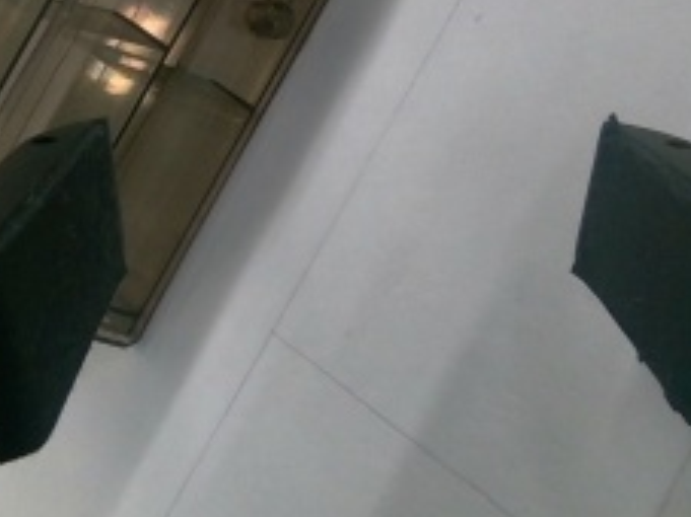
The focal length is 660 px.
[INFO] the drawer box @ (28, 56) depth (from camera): 14.9cm
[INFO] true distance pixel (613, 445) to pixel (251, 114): 13.2cm
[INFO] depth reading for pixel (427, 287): 14.8cm
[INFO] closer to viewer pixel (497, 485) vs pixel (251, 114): pixel (497, 485)
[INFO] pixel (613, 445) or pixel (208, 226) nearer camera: pixel (613, 445)
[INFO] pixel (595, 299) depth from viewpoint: 12.6cm
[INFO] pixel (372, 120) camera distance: 17.3cm
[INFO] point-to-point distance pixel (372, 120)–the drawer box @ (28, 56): 8.6cm
